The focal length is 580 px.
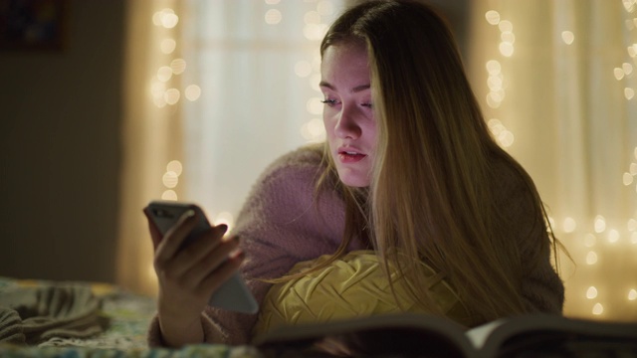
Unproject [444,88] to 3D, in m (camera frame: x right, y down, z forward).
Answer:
(0.23, -0.17, 1.08)

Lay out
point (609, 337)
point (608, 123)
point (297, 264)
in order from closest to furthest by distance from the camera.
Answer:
point (609, 337)
point (297, 264)
point (608, 123)

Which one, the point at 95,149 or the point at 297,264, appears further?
the point at 95,149

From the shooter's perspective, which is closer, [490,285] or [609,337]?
[609,337]

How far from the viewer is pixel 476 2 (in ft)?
9.39

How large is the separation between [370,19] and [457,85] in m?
0.21

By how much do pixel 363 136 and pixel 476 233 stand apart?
26cm

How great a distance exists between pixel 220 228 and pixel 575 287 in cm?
241

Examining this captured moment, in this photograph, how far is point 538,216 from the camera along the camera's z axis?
108cm

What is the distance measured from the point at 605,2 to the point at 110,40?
2376mm

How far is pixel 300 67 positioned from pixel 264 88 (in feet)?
0.66

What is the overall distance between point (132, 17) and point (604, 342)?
268 cm

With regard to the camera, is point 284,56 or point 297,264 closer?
point 297,264

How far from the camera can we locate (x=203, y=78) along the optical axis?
110 inches

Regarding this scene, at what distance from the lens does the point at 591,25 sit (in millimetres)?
2740

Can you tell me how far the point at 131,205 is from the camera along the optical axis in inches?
109

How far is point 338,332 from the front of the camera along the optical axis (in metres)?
0.62

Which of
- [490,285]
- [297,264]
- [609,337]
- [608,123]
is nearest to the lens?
[609,337]

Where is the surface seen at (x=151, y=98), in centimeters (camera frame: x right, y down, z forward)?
(-79, -38, 279)

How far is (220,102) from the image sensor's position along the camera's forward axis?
2.80m

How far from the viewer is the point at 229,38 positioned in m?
2.79

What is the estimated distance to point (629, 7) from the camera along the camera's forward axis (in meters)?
2.72

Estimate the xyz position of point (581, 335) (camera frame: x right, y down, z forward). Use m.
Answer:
(0.29, 0.17, 0.65)
